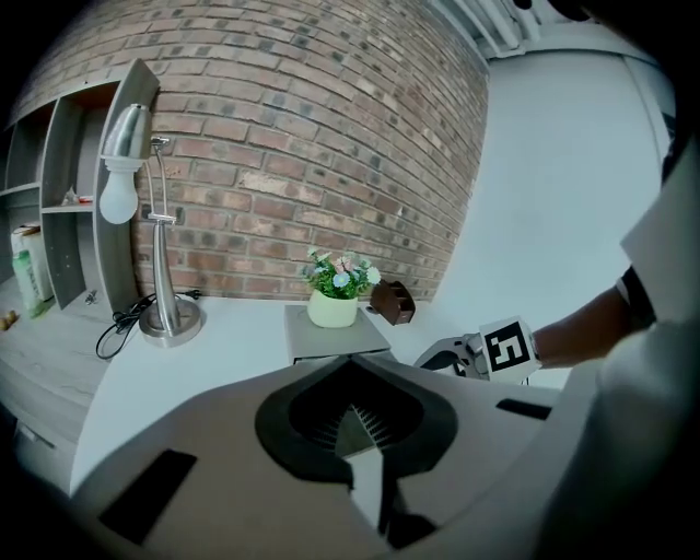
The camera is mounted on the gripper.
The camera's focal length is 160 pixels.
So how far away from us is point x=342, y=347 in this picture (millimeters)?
345 mm
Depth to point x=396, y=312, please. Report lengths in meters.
0.576 m
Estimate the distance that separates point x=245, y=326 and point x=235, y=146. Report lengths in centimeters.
46.0 cm
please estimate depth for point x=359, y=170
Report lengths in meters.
0.472 m
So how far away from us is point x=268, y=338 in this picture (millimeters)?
362 mm
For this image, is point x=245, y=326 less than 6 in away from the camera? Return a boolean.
False
